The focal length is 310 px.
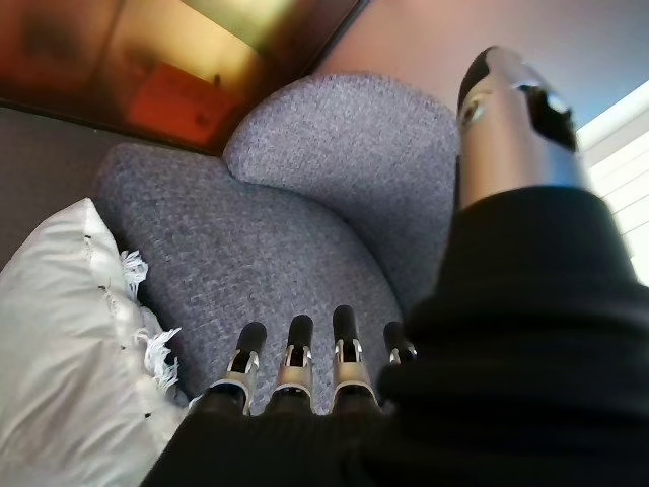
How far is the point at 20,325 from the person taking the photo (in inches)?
12.46

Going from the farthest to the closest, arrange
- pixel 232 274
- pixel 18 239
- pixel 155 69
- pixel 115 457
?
pixel 155 69
pixel 18 239
pixel 232 274
pixel 115 457

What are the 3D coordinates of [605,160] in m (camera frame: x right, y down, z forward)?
(1.026, -0.317, 1.112)

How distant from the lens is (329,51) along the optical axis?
43.36 inches

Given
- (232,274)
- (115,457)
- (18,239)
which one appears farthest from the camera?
(18,239)

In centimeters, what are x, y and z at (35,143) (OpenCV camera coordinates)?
(-72.0, -26.5, 77.7)

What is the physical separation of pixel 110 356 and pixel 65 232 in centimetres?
16.2

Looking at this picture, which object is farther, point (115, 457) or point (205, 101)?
point (205, 101)

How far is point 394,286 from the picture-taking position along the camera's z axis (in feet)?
2.70

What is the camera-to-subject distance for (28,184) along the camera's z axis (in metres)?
0.72

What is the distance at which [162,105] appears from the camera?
0.99m

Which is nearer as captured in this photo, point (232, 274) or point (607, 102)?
point (232, 274)

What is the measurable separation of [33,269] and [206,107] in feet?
2.96

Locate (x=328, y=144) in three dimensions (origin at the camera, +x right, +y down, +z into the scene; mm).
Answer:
(13, -220, 654)

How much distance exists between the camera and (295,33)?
3.310 ft

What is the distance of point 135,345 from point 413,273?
634mm

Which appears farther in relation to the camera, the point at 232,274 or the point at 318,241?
the point at 318,241

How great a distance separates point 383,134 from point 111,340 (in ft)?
2.08

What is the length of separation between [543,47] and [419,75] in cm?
30.7

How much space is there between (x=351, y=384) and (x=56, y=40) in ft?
3.44

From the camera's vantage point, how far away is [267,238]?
54.1 cm

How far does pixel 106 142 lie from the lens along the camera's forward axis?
0.93m

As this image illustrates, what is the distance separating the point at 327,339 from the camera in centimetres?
49.9
